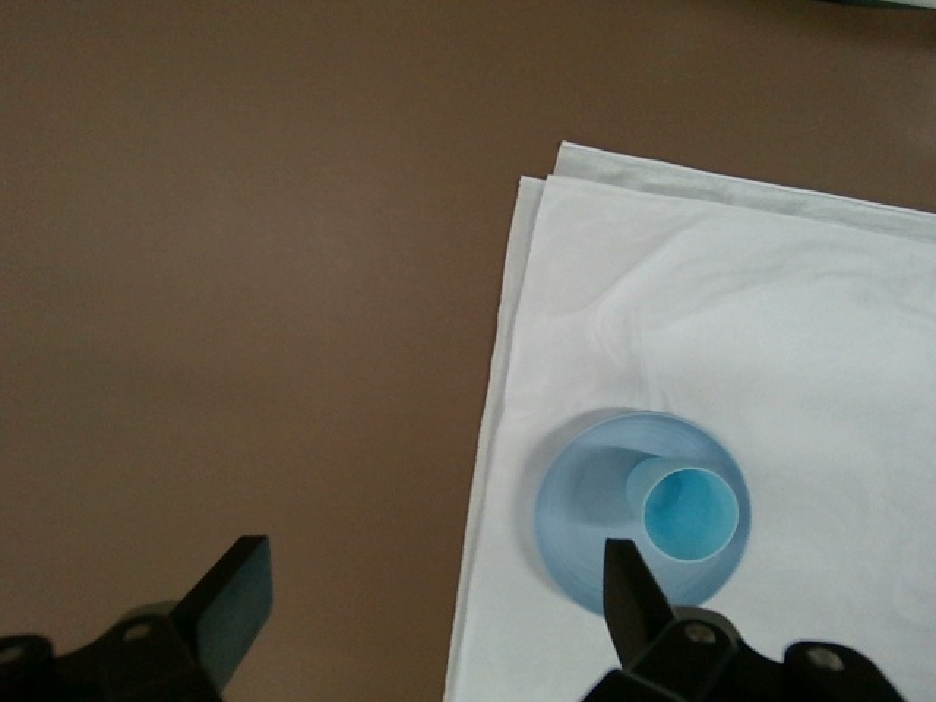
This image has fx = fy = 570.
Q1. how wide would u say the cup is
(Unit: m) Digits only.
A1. 0.082

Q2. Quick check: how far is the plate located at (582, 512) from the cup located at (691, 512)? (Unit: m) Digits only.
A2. 0.094

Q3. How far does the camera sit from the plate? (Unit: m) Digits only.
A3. 0.519

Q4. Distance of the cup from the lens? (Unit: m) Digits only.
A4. 0.492

